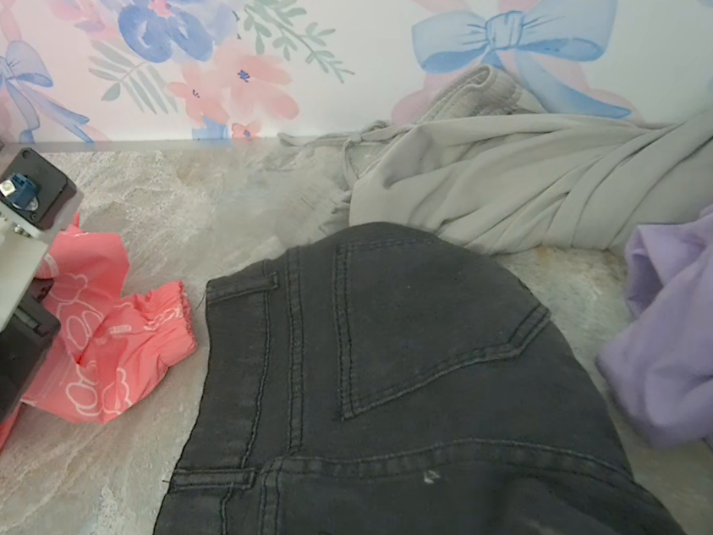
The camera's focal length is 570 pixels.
What distance is point (2, 403) from the camera at?
30.9 centimetres
For my depth test, please say which of point (182, 480) and point (167, 402) is the farther object.
point (167, 402)
Judging by depth only, is point (37, 181) nearer to the viewer than point (371, 91)? (yes/no)
yes
Please determine whether point (708, 328) is closer to the camera than point (3, 35). (yes/no)
yes
Estimate how far point (2, 403) lies from point (708, 328) in the physical scene.
37.5 centimetres
